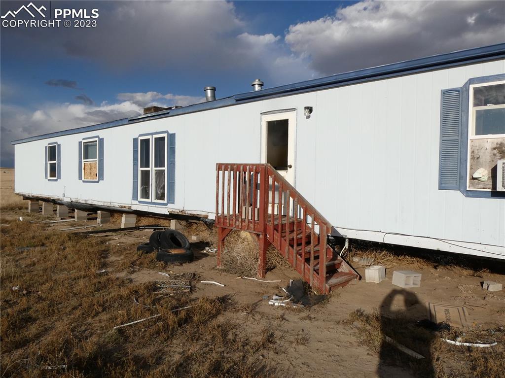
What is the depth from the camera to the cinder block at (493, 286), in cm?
518.6
